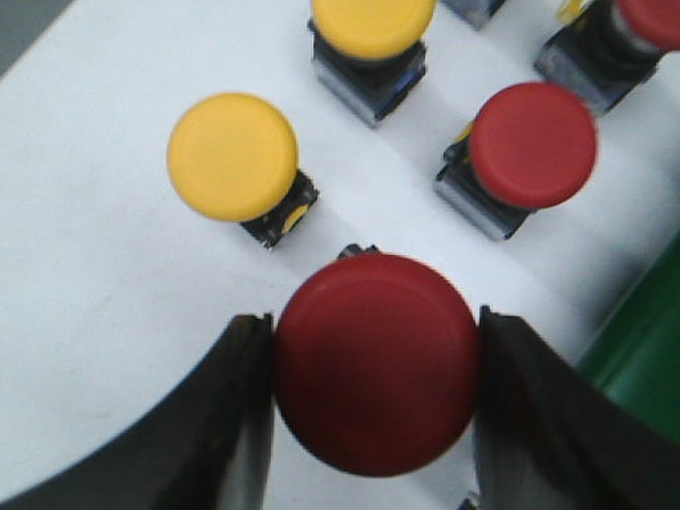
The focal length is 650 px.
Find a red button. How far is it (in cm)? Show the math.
Position in the image: (379, 359)
Endpoints: (377, 254), (377, 476)
Size in pixels = 476 − 254 = 222 px
Real size ≈ 3.8 cm
Depth = focal length × real size / size in pixels = 650 × 3.8 / 222 = 11.1 cm
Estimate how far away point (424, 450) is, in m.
0.113
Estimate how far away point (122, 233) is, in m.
0.263
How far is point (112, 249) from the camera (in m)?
0.262
